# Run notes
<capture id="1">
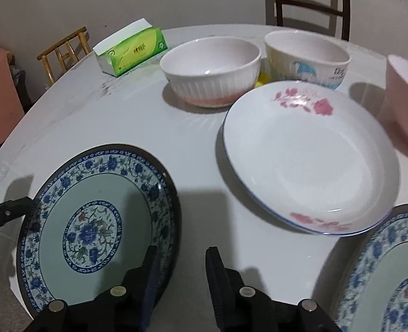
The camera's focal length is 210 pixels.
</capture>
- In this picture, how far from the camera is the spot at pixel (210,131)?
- 22.1 cm
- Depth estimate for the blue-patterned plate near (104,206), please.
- 17.8 cm
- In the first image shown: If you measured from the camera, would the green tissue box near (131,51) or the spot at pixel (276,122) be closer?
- The spot at pixel (276,122)
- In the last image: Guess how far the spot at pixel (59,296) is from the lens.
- 12.4 cm
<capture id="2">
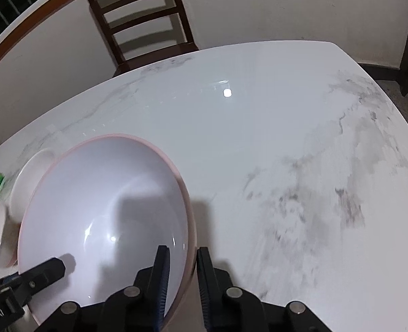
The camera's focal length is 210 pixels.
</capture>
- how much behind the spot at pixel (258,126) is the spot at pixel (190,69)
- 10.8 cm
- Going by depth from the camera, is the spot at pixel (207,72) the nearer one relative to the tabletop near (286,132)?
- No
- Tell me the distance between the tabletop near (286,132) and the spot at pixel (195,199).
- 14.3 cm
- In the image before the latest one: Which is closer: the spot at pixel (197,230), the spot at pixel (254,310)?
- The spot at pixel (254,310)
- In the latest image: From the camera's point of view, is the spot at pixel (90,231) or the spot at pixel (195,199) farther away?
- The spot at pixel (195,199)
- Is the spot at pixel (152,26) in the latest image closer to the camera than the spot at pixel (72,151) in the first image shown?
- No
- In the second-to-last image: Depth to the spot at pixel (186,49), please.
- 24.6 cm
